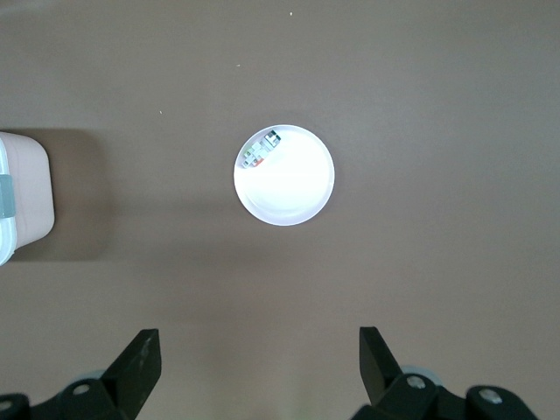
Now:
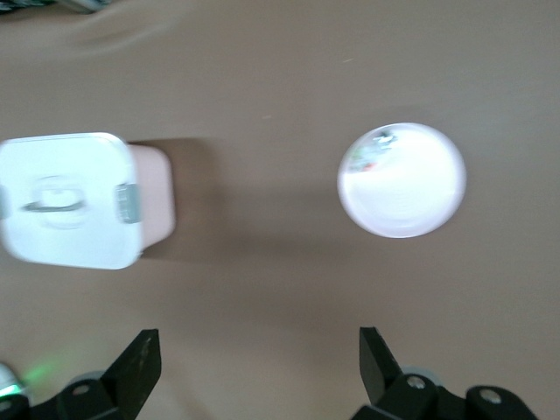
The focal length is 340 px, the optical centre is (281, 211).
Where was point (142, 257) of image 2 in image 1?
[10, 262]
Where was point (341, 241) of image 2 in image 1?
[234, 232]
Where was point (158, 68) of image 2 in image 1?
[31, 50]
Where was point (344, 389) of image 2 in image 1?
[240, 372]
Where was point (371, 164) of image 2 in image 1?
[260, 160]
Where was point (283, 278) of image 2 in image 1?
[179, 271]
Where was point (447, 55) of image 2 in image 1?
[320, 70]
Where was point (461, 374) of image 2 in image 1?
[339, 340]
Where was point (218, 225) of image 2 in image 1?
[107, 221]
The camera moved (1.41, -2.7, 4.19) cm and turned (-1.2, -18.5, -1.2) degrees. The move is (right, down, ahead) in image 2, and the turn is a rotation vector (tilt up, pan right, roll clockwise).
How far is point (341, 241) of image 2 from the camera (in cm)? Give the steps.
Same point in image 1: (234, 232)
Lens distortion: small
With the camera's turn undone = (234, 232) rotated by (1.2, 18.5, 1.2) degrees = (344, 225)
Shift in y = 225 − 241 = -16 px
Pixels from centre = 225 − 211 = 14 px
Depth = (focal length × move down − pixels from centre × move ahead) ÷ shift = (340 × (-2.7) − 14 × 4.19) ÷ (-16) = (-918 − 58.66) ÷ (-16) = -976.66 ÷ (-16) = 61.0 cm
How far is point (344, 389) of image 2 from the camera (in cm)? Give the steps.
Same point in image 1: (240, 372)
Lens distortion: small
With the camera's turn undone = (240, 372) rotated by (1.2, 18.5, 1.2) degrees = (347, 365)
Shift in y = 365 − 389 = -24 px
Pixels from centre = 365 − 211 = 154 px
Depth = (focal length × move down − pixels from centre × move ahead) ÷ shift = (340 × (-2.7) − 154 × 4.19) ÷ (-24) = (-918 − 645.26) ÷ (-24) = -1563.26 ÷ (-24) = 65.1 cm
